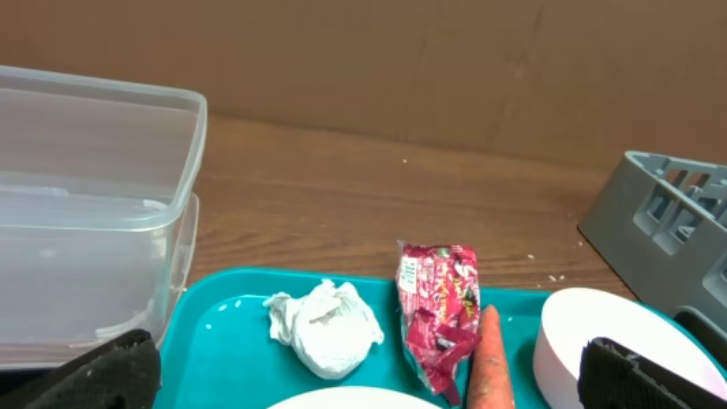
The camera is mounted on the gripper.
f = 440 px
Checking the tissue @ (326, 331) against the spot at pixel (426, 211), the farther from the camera turns out to be the spot at pixel (426, 211).
In this image, the depth of the spot at pixel (666, 400) is roughly 69 millimetres.
Between the spot at pixel (218, 75) and the spot at pixel (381, 213), the more distant from the lens is the spot at pixel (218, 75).
Comparing the spot at pixel (223, 188) with the spot at pixel (0, 325), the nearer to the camera is the spot at pixel (0, 325).
From the viewpoint of this photo, the spot at pixel (540, 104) is 649 millimetres away.
